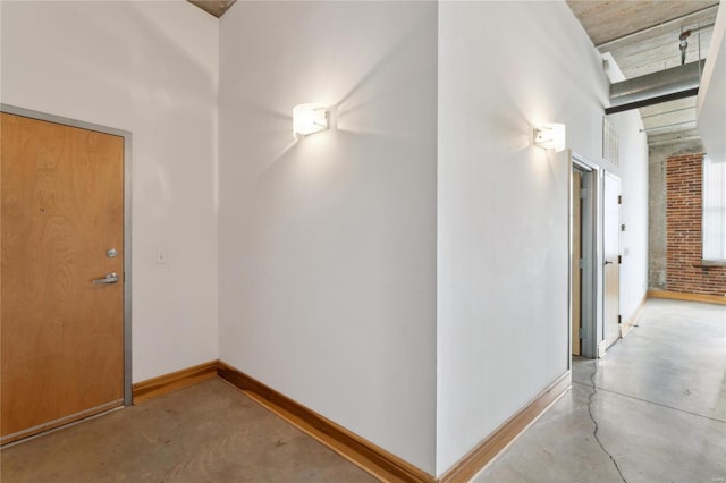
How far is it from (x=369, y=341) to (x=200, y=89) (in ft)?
9.08

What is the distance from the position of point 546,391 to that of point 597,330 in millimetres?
1572

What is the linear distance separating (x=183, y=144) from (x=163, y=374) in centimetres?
199

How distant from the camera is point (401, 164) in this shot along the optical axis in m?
1.76

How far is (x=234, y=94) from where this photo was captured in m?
3.04

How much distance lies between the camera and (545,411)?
2559 millimetres

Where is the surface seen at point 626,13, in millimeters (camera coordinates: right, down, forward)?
(2427, -2103, 3131)

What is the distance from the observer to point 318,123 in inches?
84.2

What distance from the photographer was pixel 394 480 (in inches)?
70.1

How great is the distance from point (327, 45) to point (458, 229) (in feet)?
4.78

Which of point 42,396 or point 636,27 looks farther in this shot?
point 636,27

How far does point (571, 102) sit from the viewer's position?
10.4 ft

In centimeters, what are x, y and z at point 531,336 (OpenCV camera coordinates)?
(123, 69, 248)

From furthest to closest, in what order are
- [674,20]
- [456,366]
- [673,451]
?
1. [674,20]
2. [673,451]
3. [456,366]

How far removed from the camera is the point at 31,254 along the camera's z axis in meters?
2.26

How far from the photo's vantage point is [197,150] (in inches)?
123

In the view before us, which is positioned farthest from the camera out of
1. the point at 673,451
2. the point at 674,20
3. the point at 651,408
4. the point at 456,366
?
the point at 674,20

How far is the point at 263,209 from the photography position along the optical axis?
2.72m

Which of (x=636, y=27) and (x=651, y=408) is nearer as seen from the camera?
(x=651, y=408)

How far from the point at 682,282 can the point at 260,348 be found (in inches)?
348

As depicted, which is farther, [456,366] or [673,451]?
[673,451]

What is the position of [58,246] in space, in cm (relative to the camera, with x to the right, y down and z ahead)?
(-211, 4, 236)

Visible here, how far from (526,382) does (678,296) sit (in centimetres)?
735
